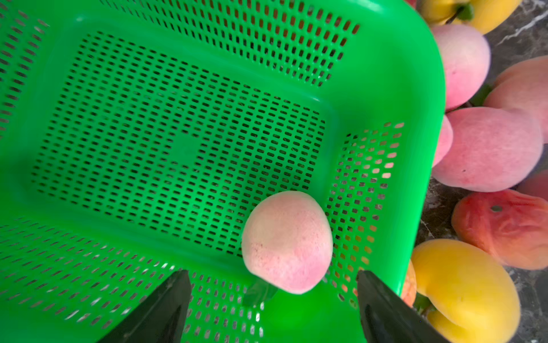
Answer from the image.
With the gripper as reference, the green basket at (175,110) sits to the left.
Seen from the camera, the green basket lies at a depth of twenty centimetres.
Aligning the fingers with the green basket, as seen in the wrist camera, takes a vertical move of five centimetres up.
